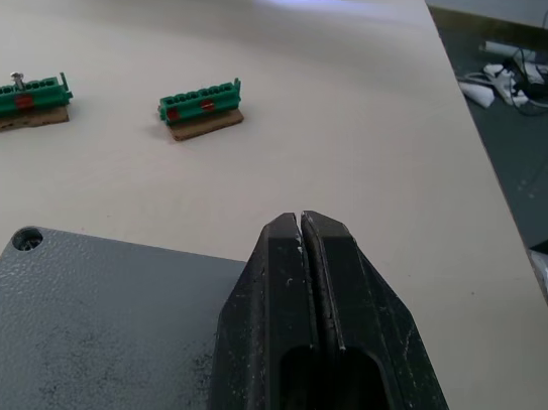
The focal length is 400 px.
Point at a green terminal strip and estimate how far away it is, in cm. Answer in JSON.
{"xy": [181, 108], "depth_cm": 19.2}
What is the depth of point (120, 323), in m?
0.087
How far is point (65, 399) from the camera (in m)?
0.077
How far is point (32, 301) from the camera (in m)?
0.088
